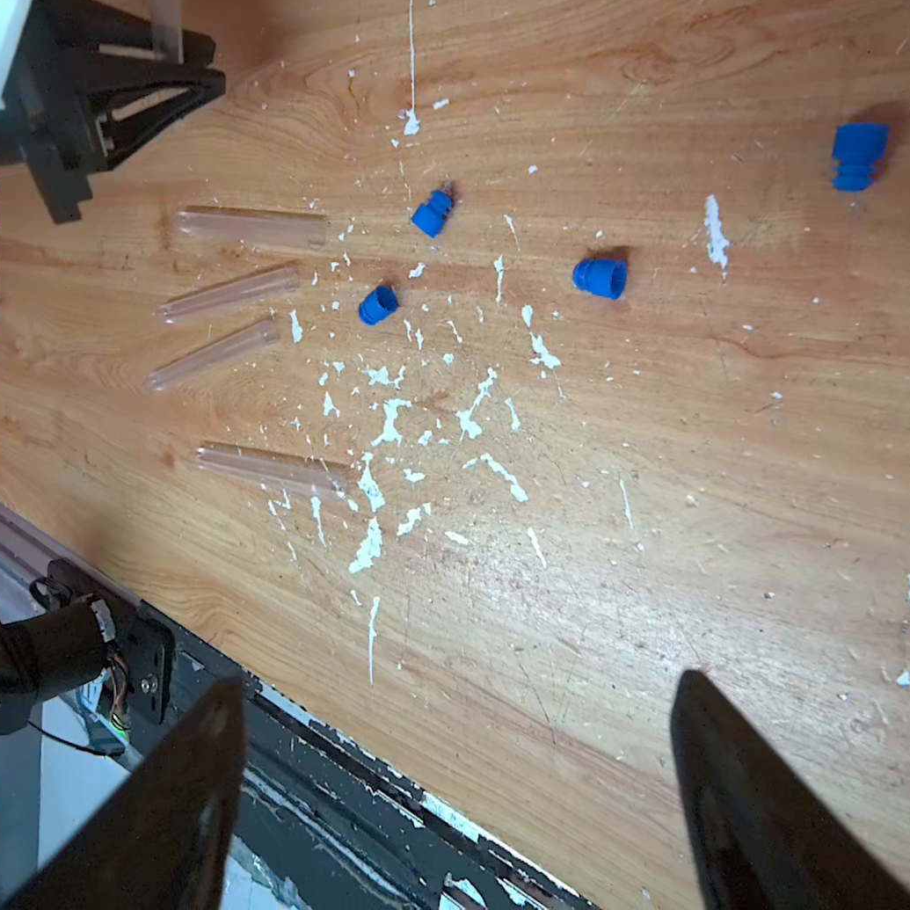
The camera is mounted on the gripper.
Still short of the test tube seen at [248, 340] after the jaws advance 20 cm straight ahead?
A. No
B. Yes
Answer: B
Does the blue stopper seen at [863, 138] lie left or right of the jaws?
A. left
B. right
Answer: B
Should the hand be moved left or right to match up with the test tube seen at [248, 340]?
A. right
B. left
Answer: B
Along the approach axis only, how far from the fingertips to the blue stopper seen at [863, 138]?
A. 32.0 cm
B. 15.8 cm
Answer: B
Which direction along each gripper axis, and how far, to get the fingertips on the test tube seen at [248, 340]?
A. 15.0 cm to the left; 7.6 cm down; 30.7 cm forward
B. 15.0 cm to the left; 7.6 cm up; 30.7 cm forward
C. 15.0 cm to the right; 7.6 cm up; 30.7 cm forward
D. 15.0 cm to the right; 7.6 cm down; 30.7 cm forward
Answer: A
